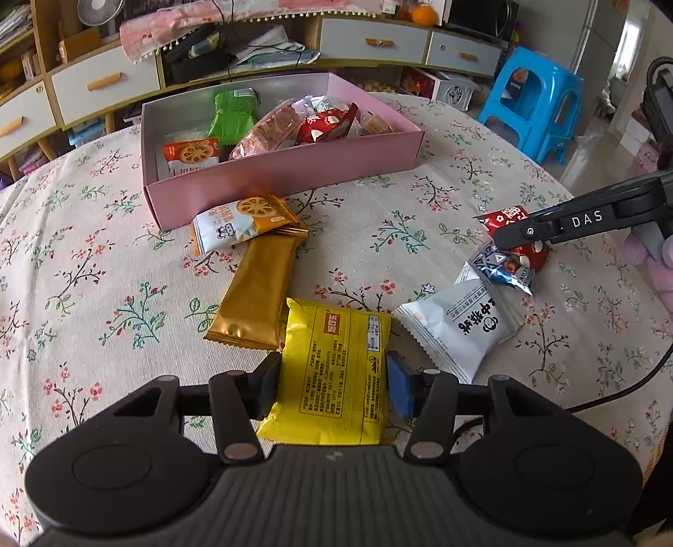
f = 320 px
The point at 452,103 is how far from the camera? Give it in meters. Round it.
1.28 meters
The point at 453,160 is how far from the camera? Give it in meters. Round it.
0.34 meters
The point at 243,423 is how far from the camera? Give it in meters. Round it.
0.07 meters
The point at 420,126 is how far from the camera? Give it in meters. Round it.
0.39 meters
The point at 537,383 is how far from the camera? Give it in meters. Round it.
0.17 meters
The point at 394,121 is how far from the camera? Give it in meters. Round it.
0.31 meters
